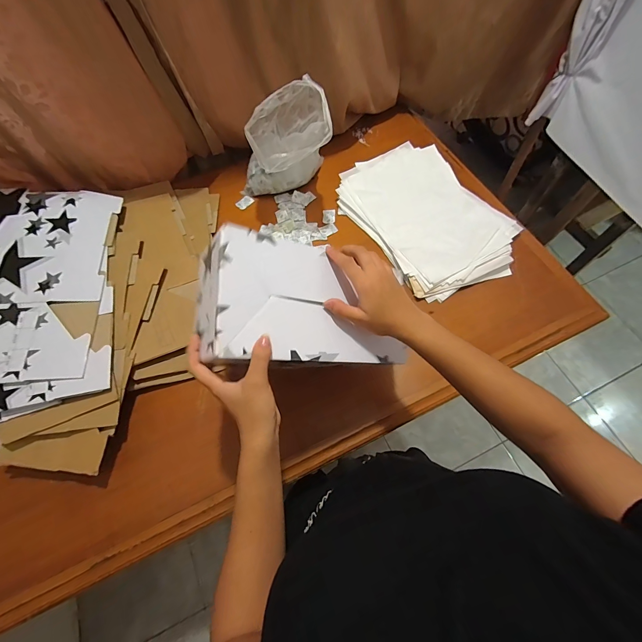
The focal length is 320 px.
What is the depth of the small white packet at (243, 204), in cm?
79.5
